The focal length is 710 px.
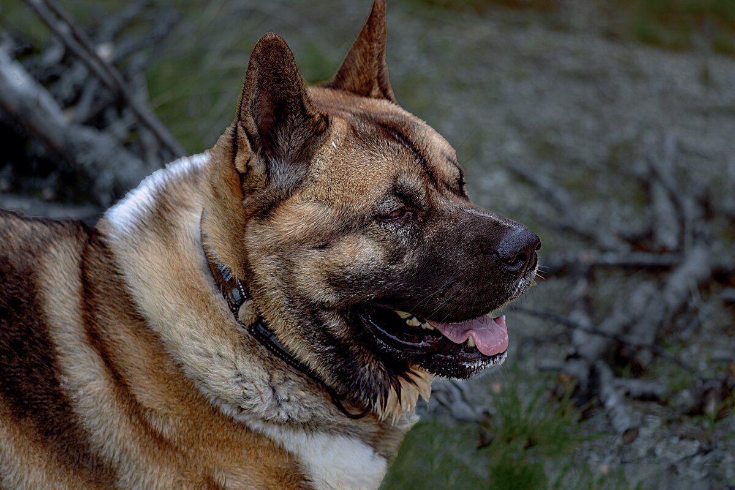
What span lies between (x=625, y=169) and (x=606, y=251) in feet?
4.72

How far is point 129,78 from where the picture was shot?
5.55m

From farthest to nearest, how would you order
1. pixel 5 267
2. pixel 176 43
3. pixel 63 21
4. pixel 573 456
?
pixel 176 43 > pixel 63 21 > pixel 573 456 > pixel 5 267

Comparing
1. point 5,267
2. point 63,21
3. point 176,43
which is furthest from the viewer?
point 176,43

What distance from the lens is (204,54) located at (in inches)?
235

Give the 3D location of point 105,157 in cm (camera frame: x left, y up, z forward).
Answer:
(160, 53, 436)

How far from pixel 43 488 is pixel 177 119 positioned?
136 inches

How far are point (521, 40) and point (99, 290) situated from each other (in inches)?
250

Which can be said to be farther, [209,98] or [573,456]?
[209,98]

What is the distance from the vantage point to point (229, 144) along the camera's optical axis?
105 inches

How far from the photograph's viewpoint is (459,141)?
6.11m

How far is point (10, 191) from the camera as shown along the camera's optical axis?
4.61 metres

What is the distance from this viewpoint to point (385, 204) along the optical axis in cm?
263

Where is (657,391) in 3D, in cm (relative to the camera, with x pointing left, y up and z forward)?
(-145, -73, 358)

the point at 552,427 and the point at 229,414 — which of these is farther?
the point at 552,427

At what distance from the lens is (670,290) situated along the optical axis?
4219 millimetres

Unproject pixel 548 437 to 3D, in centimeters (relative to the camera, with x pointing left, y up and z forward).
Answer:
(-82, -88, 325)

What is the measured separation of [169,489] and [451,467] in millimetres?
1240

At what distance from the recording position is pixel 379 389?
2771mm

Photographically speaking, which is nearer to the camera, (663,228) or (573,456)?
(573,456)

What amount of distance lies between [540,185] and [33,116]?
12.0ft

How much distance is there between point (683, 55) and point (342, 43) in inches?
147

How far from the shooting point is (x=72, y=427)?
2.42m
